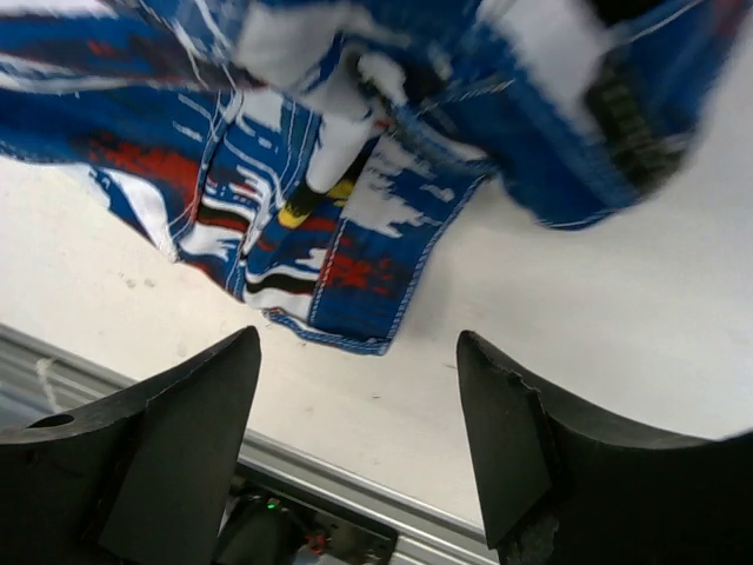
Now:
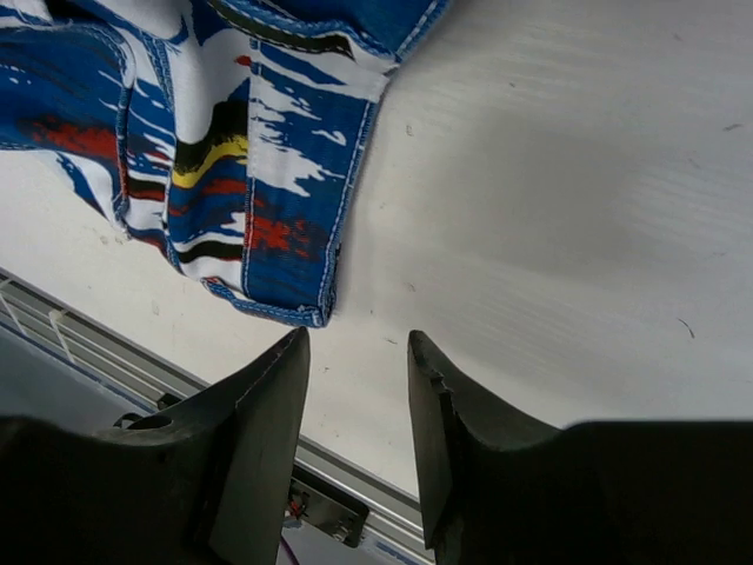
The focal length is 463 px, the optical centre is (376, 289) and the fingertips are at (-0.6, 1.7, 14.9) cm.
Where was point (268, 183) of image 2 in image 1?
[361, 224]
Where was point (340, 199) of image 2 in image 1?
[430, 241]
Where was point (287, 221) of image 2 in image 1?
[370, 260]
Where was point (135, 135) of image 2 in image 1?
[224, 167]
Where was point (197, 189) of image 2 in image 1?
[296, 228]
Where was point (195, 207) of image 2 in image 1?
[284, 243]
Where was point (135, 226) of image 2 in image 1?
[191, 250]
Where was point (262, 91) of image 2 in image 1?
[389, 148]
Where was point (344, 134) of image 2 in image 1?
[454, 191]
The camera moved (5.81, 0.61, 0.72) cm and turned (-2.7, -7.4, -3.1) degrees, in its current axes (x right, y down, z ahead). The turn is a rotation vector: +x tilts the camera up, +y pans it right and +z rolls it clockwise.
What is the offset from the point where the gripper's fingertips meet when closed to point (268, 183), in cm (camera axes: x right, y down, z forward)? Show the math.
Same point in image 1: (361, 224)
Lens distortion: small
Corrected for the turn = (361, 224) rotated by (2.7, 7.4, 3.1) degrees = (425, 202)
Disparity in x = 425 - 268 = 157 px
Pixels from centre = 425 - 376 = 49 px
Depth = (focal length · move right - pixels from centre · move ahead) / disparity = (463 · 5.81 - 49 · 0.72) / 157 = (2690.03 - 35.28) / 157 = 2654.75 / 157 = 16.9 cm
Right of the camera = (x - centre x) · depth / focal length = (268 - 376) · 16.9 / 463 = -3.9 cm
Down from the camera = (y - centre y) · depth / focal length = (183 - 289) · 16.9 / 463 = -3.9 cm
Offset = (right, down, depth) - fingertips = (-3.9, -3.9, 16.9) - (-0.6, 1.7, 14.9) = (-3.3, -5.6, 2.0) cm
Would closing now pinch that exact spot? no
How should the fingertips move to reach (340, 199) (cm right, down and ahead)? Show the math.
Same point in image 1: (430, 241)
Lens distortion: small
Corrected for the turn = (430, 241) rotated by (2.7, 7.4, 3.1) degrees = (496, 222)
Disparity in x = 496 - 340 = 156 px
Pixels from centre = 496 - 376 = 120 px
Depth = (focal length · move right - pixels from centre · move ahead) / disparity = (463 · 5.81 - 120 · 0.72) / 156 = (2690.03 - 86.4) / 156 = 2603.63 / 156 = 16.7 cm
Right of the camera = (x - centre x) · depth / focal length = (340 - 376) · 16.7 / 463 = -1.3 cm
Down from the camera = (y - centre y) · depth / focal length = (199 - 289) · 16.7 / 463 = -3.2 cm
Offset = (right, down, depth) - fingertips = (-1.3, -3.2, 16.7) - (-0.6, 1.7, 14.9) = (-0.7, -4.9, 1.8) cm
Would closing now pinch that exact spot? no
